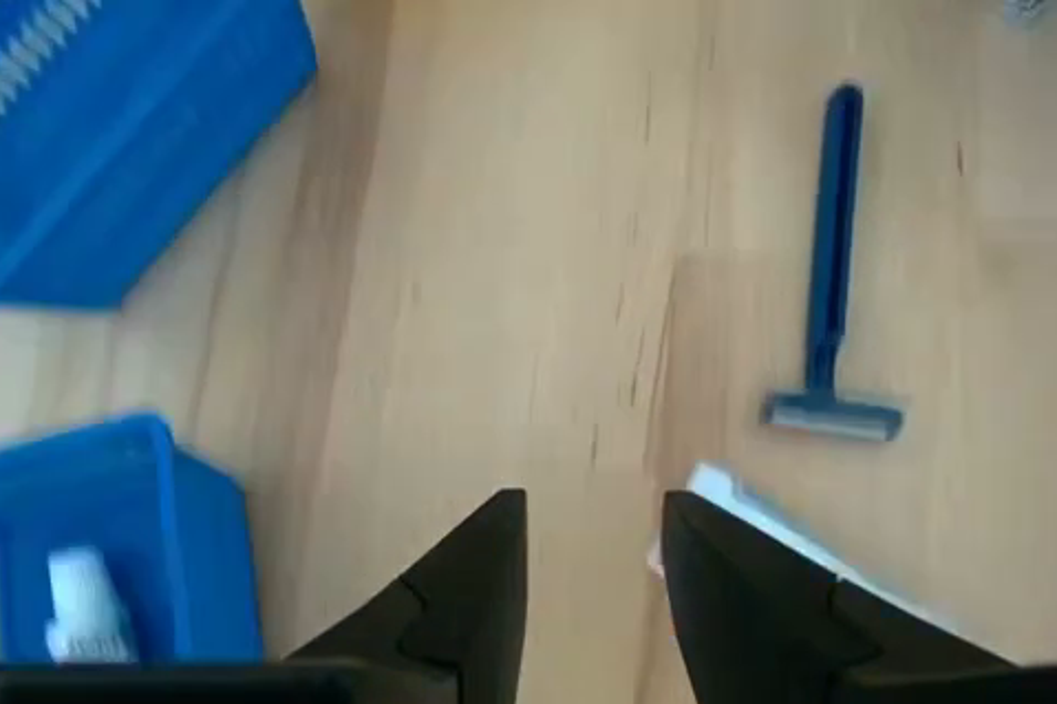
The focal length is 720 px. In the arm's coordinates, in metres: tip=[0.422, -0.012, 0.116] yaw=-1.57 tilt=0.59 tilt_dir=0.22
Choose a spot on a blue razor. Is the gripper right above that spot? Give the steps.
Blue razor: at (835, 279)
Where the gripper would land: (621, 550)
Error right in the picture ≈ 0.069 m
Error up in the picture ≈ 0.082 m
Picture right, in the arm's axes = (cos(yaw), sin(yaw)) = (cos(-1.57), sin(-1.57)) = (0.001, -1.000)
Picture up, in the arm's axes = (-sin(yaw), cos(yaw)) = (1.000, 0.001)
Move = error right × picture right + error up × picture up = 0.069 × (0.001, -1.000) + 0.082 × (1.000, 0.001) = (0.082, -0.069) m
Goal = tip + move = (0.422, -0.012) + (0.082, -0.069) = (0.504, -0.081) m
Length of the move = √(0.082² + (-0.069)²) = 0.107 m
Lined up (within 0.02 m)? 0.107 ≥ 0.02, so no
